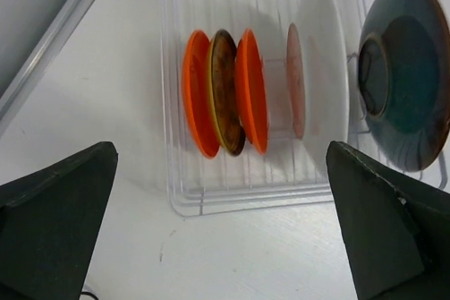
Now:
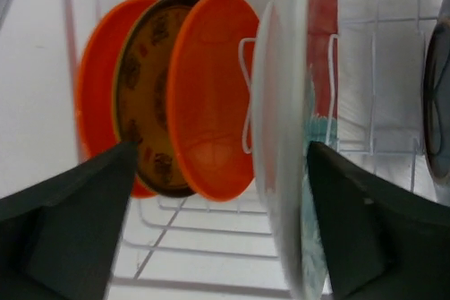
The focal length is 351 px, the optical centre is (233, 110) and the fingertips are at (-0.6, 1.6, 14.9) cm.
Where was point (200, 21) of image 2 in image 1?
[249, 44]
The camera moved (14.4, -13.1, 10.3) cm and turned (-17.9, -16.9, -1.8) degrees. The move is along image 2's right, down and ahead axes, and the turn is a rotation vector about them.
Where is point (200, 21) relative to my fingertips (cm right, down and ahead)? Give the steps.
Same point in image 1: (249, 44)
Lens distortion: small
With the camera's turn undone = (249, 44) rotated by (17.9, 16.9, 1.8) degrees = (372, -88)
Parallax in x = 372 - 200 = 172 px
Pixels from centre = 372 - 233 = 139 px
Depth = (focal length * move right - pixels from centre * move ahead) / parallax = (351 * 14.4 - 139 * 10.3) / 172 = (5054.4 - 1431.7) / 172 = 3622.7 / 172 = 21.1 cm
Right of the camera = (x - centre x) * depth / focal length = (200 - 233) * 21.1 / 351 = -2.0 cm
Down from the camera = (y - centre y) * depth / focal length = (21 - 110) * 21.1 / 351 = -5.4 cm
From the fingertips = (right, down, depth) - fingertips = (-2.0, -5.4, 21.1) - (-0.6, 1.6, 14.9) = (-1.4, -7.0, 6.2) cm
Is that point where the fingertips would close? no
